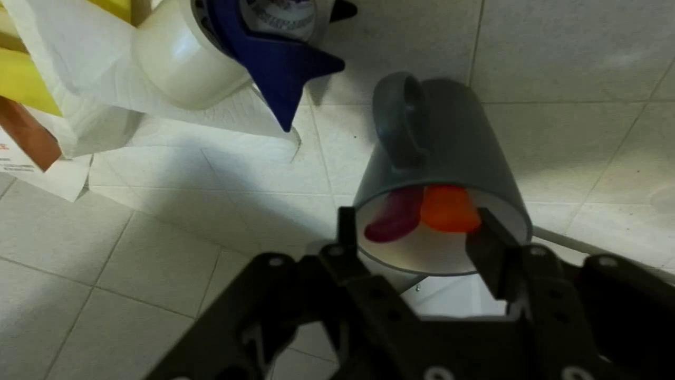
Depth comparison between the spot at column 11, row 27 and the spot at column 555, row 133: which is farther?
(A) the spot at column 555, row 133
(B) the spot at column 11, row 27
A
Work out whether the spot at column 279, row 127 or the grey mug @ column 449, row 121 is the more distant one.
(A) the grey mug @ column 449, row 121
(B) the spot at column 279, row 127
B
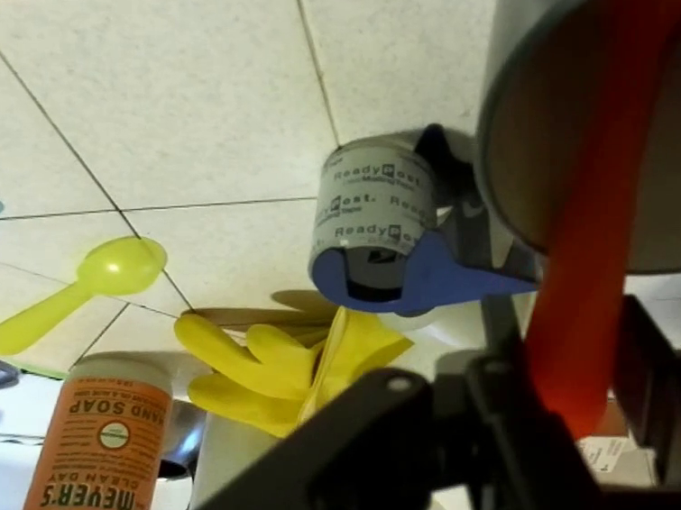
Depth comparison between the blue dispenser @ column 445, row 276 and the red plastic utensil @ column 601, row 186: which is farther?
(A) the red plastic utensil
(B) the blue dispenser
B
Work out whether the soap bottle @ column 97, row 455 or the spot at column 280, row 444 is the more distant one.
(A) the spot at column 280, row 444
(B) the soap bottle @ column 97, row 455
B
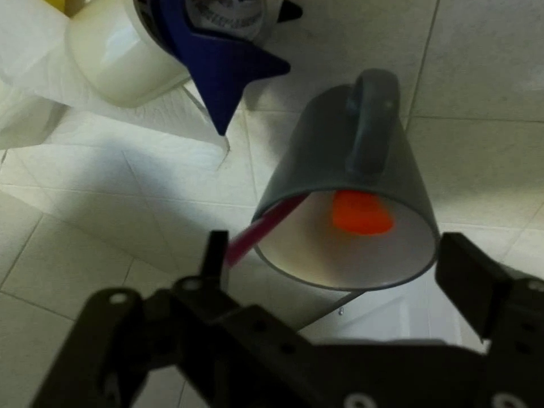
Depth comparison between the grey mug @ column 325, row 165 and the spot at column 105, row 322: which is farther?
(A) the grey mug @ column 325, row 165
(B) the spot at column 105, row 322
A
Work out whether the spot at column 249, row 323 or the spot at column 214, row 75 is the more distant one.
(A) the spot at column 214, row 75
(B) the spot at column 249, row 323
A
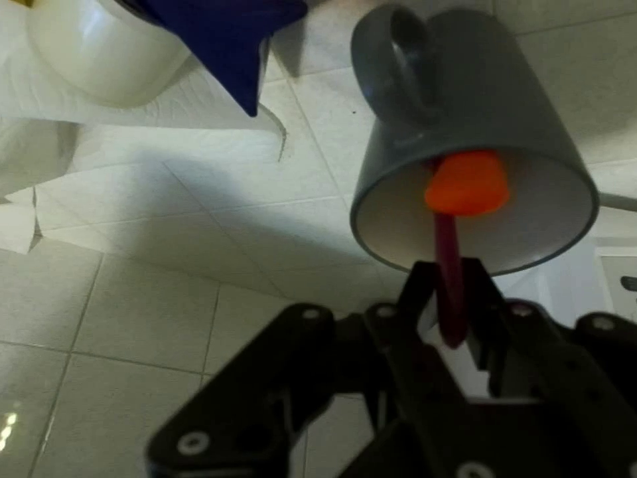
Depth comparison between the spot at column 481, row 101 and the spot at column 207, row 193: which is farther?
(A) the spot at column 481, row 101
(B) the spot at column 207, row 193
B
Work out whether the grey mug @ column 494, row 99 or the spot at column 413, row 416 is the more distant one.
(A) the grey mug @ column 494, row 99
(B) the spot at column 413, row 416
A
